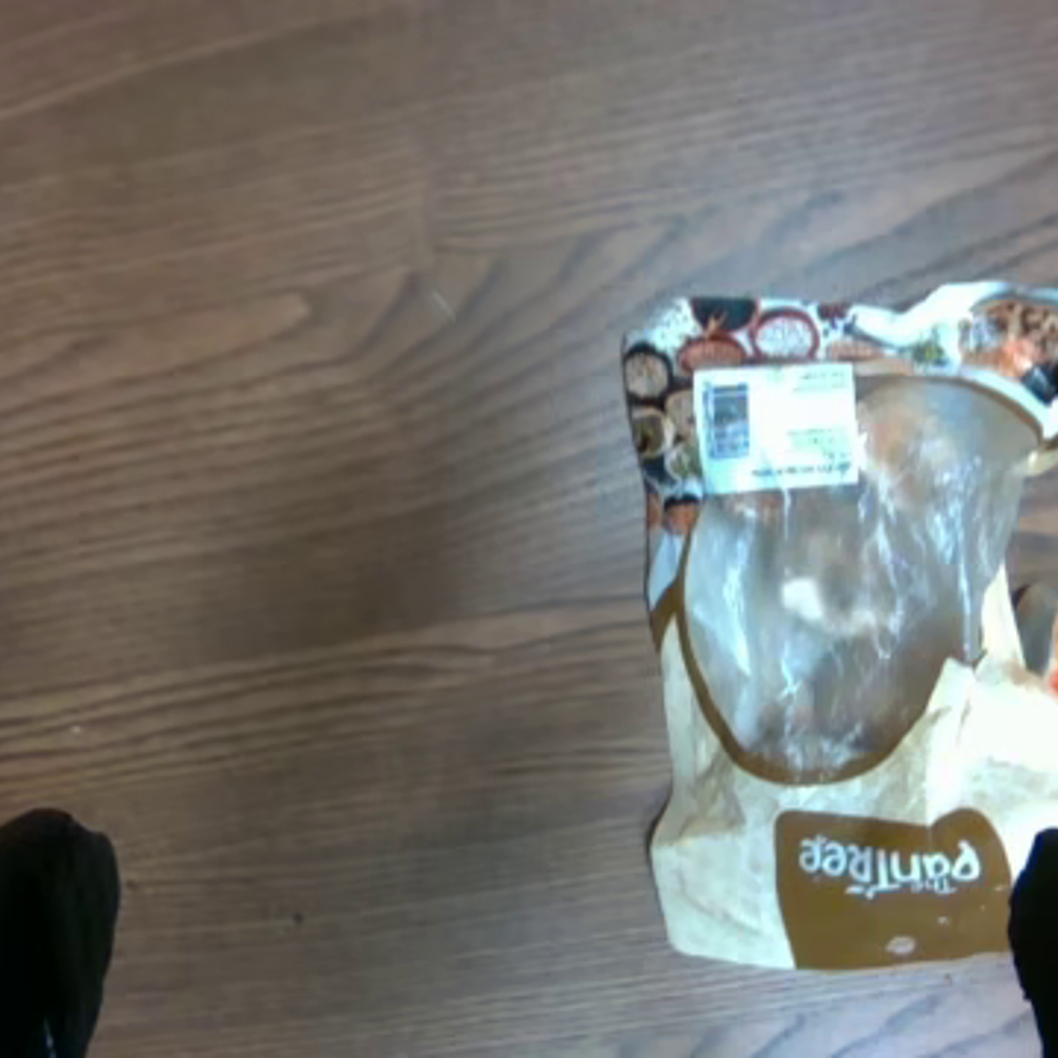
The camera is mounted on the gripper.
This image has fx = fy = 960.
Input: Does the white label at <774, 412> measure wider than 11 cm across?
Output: No
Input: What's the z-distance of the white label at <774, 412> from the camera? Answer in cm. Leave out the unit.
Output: 29
